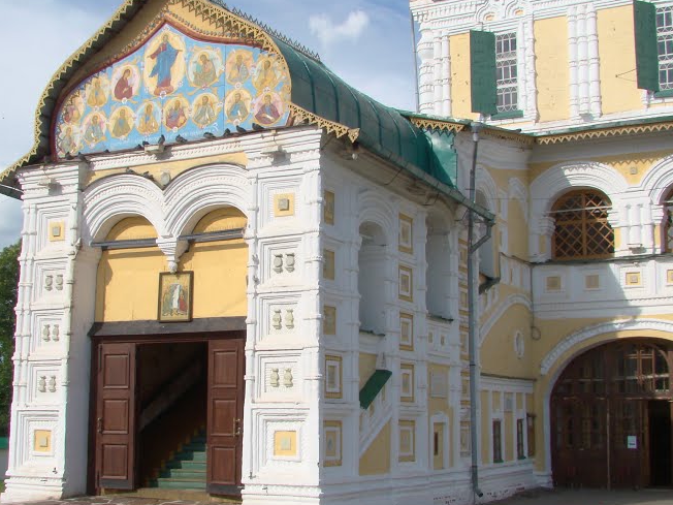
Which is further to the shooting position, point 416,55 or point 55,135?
point 416,55

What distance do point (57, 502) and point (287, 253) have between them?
4.70 m

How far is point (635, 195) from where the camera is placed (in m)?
19.5

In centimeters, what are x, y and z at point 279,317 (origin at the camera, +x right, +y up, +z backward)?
(-74, -84, -1321)

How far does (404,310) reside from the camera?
15267 millimetres

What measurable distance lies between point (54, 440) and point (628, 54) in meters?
13.6

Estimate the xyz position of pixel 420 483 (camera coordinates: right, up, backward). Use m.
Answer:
(1.25, -3.43, -15.17)

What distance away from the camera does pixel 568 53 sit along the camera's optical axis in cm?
2141

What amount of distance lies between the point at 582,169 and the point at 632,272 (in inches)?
87.9

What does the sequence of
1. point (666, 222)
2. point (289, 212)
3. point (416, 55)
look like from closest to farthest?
point (289, 212), point (666, 222), point (416, 55)

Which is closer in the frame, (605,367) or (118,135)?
(118,135)

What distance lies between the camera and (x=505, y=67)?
22.0 m

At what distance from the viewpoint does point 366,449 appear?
1389 centimetres

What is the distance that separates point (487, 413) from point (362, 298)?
13.4ft

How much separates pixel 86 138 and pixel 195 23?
8.08ft

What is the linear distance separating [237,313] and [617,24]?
454 inches

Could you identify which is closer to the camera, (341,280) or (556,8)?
(341,280)

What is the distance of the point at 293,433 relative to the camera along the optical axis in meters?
12.8

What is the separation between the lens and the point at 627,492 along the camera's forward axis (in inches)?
743

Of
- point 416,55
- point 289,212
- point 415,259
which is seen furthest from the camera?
point 416,55

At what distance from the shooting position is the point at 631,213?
64.0 feet

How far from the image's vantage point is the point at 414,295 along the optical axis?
617 inches

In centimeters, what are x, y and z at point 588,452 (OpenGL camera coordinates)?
(483, -384, -1967)
